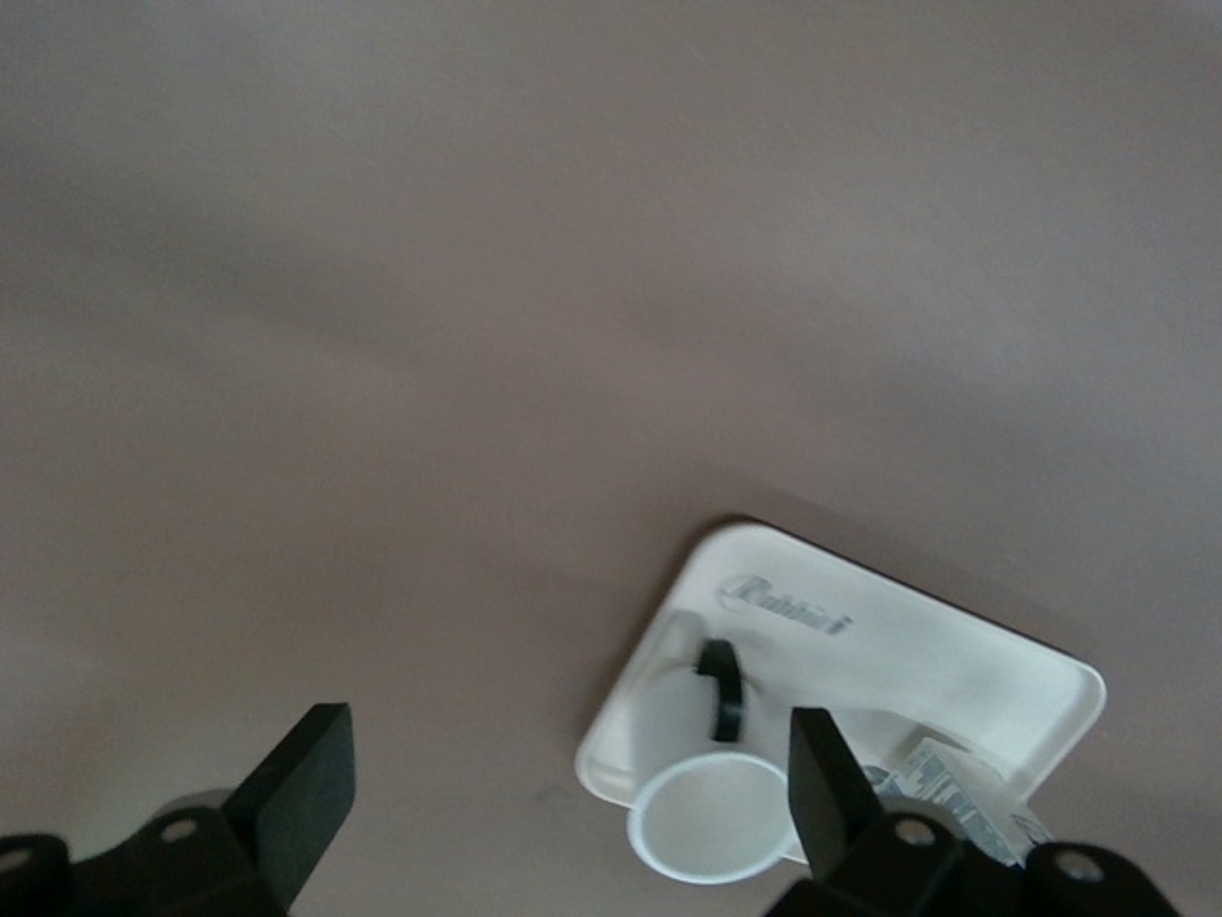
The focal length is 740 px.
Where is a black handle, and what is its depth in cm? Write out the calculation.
Position in the image: (718, 660)
Opposite edges: (710, 639), (734, 741)
Apparent span = √((734 − 710)² + (741 − 639)²) = 105 px
Real span ≈ 6.0 cm
Depth = focal length × real span ÷ apparent span = 740 × 6.0 ÷ 105 = 42.3 cm
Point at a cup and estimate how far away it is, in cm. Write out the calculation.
Position in the image: (711, 822)
Opposite edges: (685, 667), (719, 882)
Apparent span = √((719 − 685)² + (882 − 667)²) = 218 px
Real span ≈ 12.1 cm
Depth = focal length × real span ÷ apparent span = 740 × 12.1 ÷ 218 = 41.1 cm
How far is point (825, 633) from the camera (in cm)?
46.6
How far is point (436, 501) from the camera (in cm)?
41.8
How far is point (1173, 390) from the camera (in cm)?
42.1
